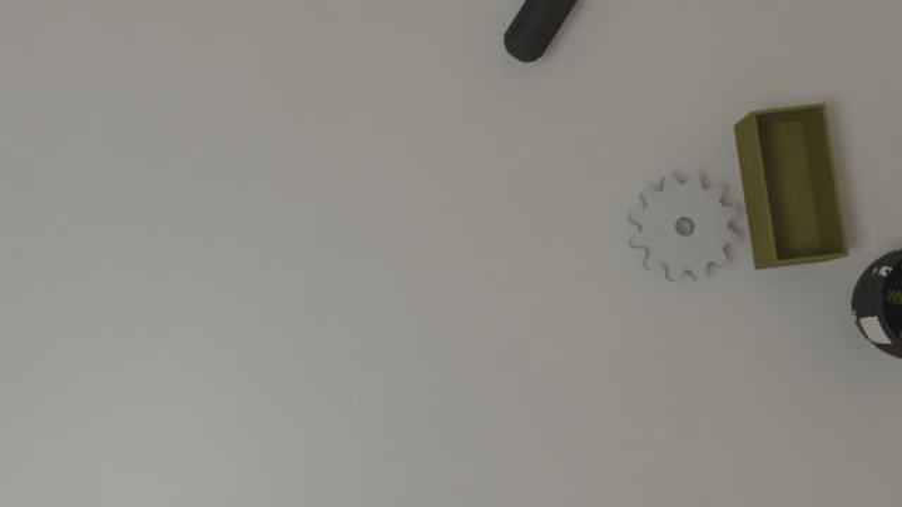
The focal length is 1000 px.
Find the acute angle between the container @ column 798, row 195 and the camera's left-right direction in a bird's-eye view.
83 degrees.

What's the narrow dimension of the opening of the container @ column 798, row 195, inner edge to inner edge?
3.2 cm.

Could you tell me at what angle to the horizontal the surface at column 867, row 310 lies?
88 degrees.

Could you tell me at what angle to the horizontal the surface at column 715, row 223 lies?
0 degrees.

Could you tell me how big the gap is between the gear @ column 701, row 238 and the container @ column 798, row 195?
0.7 cm.

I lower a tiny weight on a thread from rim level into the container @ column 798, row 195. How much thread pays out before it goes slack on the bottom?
2.8 cm.

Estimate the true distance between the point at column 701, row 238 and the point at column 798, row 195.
5.6 cm.

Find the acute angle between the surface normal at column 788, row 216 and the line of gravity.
0 degrees.

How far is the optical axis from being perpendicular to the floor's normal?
84 degrees.

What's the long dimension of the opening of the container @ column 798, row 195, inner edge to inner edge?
7.0 cm.

